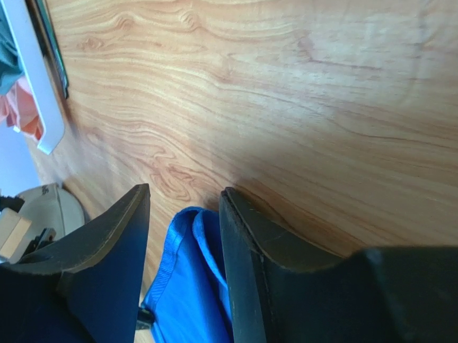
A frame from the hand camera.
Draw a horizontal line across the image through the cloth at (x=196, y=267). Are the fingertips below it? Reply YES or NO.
NO

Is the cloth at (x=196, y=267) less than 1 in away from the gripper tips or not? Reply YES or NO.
NO

